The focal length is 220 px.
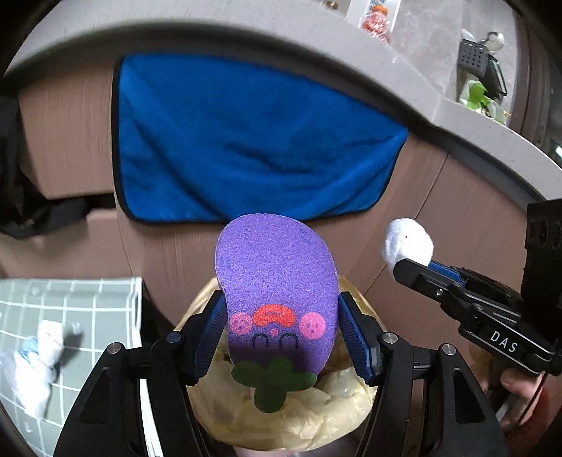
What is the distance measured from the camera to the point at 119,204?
16.5 cm

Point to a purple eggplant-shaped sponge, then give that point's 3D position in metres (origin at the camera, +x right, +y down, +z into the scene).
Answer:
[276,292], at (-0.003, 0.027, 0.105)

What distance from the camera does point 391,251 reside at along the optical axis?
0.150m

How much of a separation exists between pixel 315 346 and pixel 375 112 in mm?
257

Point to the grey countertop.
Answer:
(474, 134)

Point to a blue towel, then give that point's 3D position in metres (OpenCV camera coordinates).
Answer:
(246, 141), at (-0.032, -0.089, 0.184)

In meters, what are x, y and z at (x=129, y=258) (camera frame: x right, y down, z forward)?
(-0.186, 0.025, 0.217)

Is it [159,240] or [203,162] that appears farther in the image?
[159,240]

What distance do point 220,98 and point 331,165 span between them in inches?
5.80

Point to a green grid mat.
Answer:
(53, 316)

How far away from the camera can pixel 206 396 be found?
0.156 metres

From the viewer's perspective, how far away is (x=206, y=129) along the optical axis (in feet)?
0.530

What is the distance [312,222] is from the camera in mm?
301

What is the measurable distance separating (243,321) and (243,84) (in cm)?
17.9

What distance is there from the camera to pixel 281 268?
112 millimetres

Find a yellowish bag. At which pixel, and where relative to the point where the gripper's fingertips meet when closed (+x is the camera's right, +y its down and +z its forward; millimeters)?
[281, 422], offset (0, 132, 12)

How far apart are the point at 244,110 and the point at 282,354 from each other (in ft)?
0.609

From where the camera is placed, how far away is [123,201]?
0.537 feet

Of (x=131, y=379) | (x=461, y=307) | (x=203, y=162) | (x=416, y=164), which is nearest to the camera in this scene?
(x=131, y=379)

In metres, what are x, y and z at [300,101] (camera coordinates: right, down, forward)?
(0.018, -0.130, 0.176)

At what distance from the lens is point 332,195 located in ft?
0.882

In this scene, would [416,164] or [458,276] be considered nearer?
[458,276]
